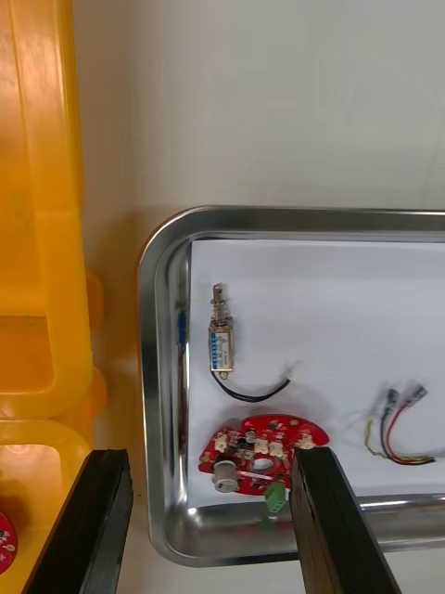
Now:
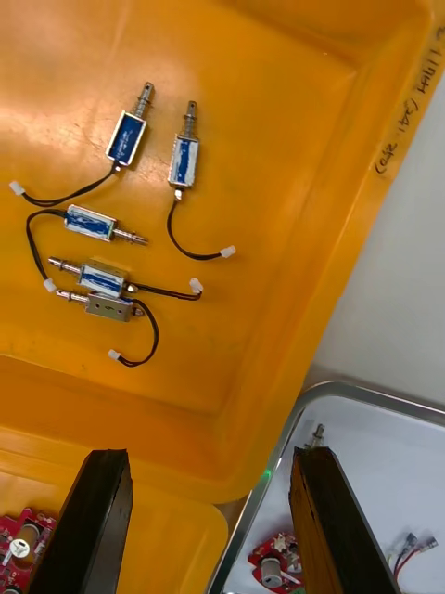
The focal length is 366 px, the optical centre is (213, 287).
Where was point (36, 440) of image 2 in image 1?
out of view
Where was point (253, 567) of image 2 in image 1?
[208, 475]
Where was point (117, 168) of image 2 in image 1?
out of view
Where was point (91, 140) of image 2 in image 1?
out of view
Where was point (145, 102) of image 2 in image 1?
out of view
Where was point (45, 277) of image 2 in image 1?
out of view
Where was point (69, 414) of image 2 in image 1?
out of view
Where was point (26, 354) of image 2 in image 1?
out of view
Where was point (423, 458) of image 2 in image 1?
[379, 292]
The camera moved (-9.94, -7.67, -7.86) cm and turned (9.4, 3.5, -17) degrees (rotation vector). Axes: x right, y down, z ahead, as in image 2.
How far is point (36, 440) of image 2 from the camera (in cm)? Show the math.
Same point in image 1: out of view, so can't triangulate
Depth ≈ 20.6 cm
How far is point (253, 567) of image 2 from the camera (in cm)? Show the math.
Same point in image 1: (208, 475)
Lens distortion: small
Without the rotation = (208, 475) rotated by (-9.4, -3.5, 17) degrees = (114, 545)
Disparity in x = 114 - 253 = -139 px
Pixels from centre = 114 - 213 = -99 px
Depth = (focal length × move right - pixels from centre × move ahead) / disparity = (366 × (-9.94) - (-99) × (-7.86)) / (-139) = (-3638.04 - 778.14) / (-139) = -4416.18 / (-139) = 31.8 cm
